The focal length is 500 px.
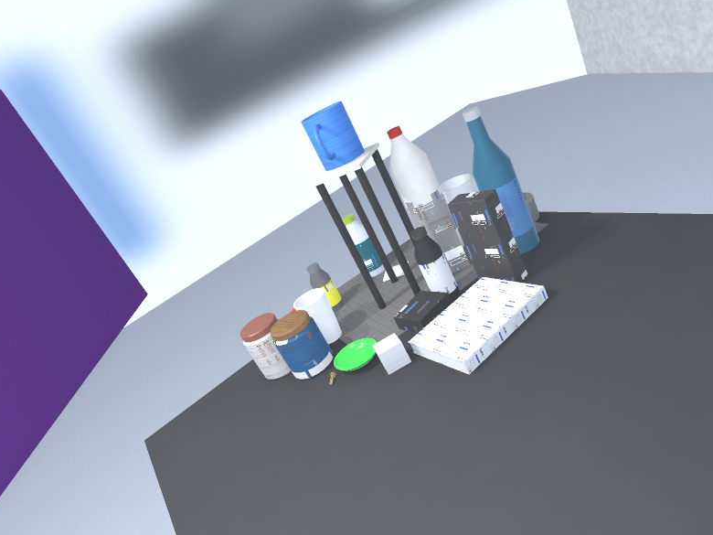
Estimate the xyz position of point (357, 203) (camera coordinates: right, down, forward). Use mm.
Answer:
(3, -139, 1097)

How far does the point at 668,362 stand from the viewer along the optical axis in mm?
625

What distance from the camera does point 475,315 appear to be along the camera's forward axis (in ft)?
2.83

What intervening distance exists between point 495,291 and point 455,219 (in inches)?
5.95

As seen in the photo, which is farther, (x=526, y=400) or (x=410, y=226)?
(x=410, y=226)

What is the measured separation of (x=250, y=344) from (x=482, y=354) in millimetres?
459

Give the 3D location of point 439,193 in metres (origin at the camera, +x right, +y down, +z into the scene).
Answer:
(0.183, -0.164, 1.116)

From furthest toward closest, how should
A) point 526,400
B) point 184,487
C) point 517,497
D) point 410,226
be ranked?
point 410,226 → point 184,487 → point 526,400 → point 517,497

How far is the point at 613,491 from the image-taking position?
20.31 inches

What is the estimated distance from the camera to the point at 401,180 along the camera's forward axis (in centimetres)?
109.6

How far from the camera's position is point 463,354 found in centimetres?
78.3

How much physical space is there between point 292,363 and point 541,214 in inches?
25.35

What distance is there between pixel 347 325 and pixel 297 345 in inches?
7.07

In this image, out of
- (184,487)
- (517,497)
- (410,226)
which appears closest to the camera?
(517,497)

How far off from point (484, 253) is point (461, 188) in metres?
0.33

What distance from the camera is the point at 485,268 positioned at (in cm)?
95.6

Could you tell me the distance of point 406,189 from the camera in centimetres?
110.3

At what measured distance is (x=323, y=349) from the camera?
3.191 feet

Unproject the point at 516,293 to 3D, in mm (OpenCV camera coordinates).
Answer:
(274, 44, 865)

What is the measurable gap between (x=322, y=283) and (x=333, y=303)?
0.06m

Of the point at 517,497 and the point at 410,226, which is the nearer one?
the point at 517,497

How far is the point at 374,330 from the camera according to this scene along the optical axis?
3.351 ft
